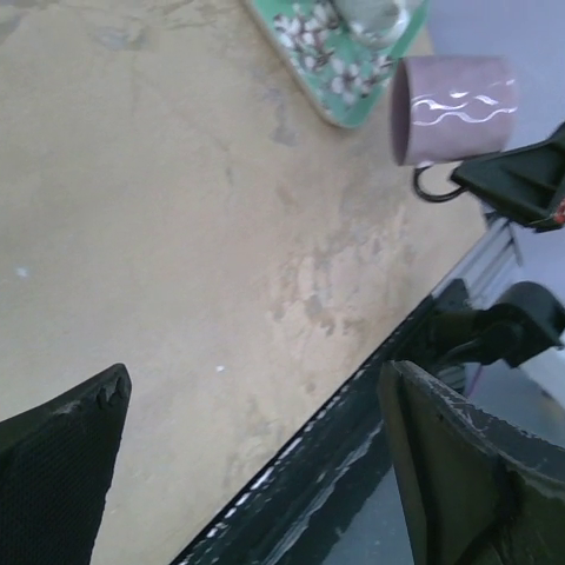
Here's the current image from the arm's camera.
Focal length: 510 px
[request] Which way, left or right, should the robot turn its wrist to bring the mug at [454, 97] to the middle of the picture?
[reply] right
[request] Which vertical rule-of-thirds line is the mug at [454, 97] farther from: right or left?
[reply] left
